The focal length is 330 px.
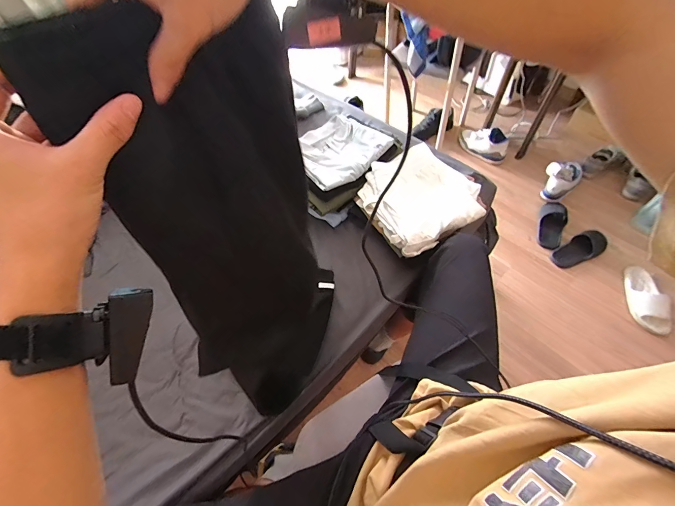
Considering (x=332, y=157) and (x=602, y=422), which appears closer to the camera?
(x=602, y=422)

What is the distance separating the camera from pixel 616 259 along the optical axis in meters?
1.314

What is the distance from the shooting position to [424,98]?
6.444ft

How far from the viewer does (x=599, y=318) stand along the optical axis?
119.2 cm

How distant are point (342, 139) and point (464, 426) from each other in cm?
84.0

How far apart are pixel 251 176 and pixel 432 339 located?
1.745 feet

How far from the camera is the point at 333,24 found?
24.3 centimetres

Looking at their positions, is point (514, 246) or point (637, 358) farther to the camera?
point (514, 246)

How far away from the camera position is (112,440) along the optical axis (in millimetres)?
727

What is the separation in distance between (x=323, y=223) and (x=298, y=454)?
1.937ft

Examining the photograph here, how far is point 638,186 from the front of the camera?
1.268 m

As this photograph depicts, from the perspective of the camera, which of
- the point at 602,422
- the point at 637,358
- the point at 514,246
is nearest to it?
the point at 602,422

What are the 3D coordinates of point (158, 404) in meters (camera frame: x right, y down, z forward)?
(-0.401, 0.340, 0.745)

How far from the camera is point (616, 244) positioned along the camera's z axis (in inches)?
52.56

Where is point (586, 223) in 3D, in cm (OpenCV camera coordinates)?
(104.2, -12.2, 138.7)

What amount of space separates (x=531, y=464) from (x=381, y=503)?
21.2cm

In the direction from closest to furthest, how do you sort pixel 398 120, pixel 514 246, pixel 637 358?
pixel 637 358 < pixel 514 246 < pixel 398 120

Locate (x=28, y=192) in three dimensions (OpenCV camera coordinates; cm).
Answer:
(-18.7, -3.6, 20.1)

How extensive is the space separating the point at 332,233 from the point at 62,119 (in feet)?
2.458

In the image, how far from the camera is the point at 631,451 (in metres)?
0.202

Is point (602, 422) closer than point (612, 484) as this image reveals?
No

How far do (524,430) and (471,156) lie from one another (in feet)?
5.394

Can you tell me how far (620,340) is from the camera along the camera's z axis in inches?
45.12
